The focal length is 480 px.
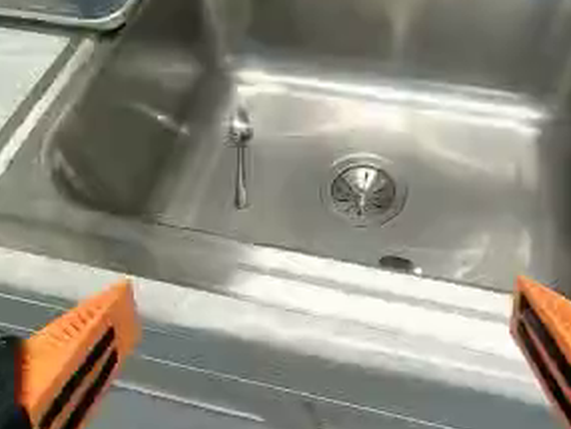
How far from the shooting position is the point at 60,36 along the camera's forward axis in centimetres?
50.9

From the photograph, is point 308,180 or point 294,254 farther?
point 308,180

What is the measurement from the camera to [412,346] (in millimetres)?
316

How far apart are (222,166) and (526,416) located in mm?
467

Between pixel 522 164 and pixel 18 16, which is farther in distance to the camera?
pixel 522 164

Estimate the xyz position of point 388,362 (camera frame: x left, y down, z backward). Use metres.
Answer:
(-0.067, 0.096, -0.316)

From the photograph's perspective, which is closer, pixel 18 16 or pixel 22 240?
pixel 22 240

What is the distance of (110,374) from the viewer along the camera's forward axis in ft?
0.566

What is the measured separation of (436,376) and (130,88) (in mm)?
424

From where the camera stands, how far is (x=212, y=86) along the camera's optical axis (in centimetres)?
68.5

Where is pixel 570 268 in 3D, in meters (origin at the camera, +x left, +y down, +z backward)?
(-0.305, 0.058, -0.496)

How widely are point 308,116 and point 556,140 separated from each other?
334 millimetres

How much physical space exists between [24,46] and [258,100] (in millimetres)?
304

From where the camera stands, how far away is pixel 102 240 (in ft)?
1.246

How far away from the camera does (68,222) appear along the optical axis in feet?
1.285

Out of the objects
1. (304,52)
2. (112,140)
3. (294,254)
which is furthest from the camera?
(304,52)

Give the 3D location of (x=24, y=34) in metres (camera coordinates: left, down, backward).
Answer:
(0.277, -0.192, -0.516)

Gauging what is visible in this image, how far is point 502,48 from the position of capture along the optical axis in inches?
23.47

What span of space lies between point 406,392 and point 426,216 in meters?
0.308

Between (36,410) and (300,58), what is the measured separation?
25.25 inches

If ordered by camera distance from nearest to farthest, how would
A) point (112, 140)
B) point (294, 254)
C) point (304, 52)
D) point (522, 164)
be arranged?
point (294, 254) → point (112, 140) → point (522, 164) → point (304, 52)

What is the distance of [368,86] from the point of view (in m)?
0.688

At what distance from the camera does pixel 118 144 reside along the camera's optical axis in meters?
0.518
